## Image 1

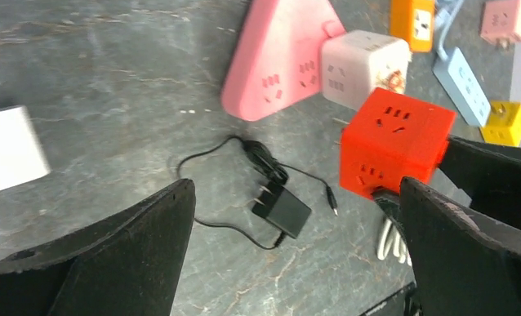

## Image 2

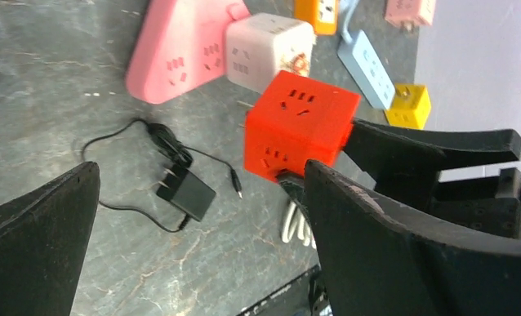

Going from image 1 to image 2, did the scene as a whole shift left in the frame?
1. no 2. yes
2
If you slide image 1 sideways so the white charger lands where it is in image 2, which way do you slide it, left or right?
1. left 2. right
1
